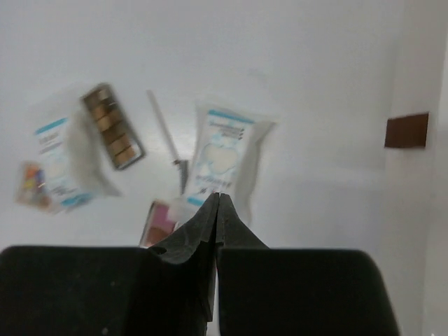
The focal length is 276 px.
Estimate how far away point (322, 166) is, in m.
0.368
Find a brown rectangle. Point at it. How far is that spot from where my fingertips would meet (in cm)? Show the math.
Where the fingertips would meet: at (219, 201), depth ≈ 14.9 cm
Brown rectangle: at (406, 130), depth ≈ 16.7 cm
Ahead = object depth − fingertip depth = 16.7 − 14.9 = 1.8 cm
Right of the fingertips ≈ 11.4 cm
Down from the fingertips ≈ -4.1 cm
Total distance = √(ahead² + right² + down²) = √(1.8² + 11.4² + (-4.1)²) = 12.2 cm
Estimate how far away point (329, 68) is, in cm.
36.5
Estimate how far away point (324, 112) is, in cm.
36.7
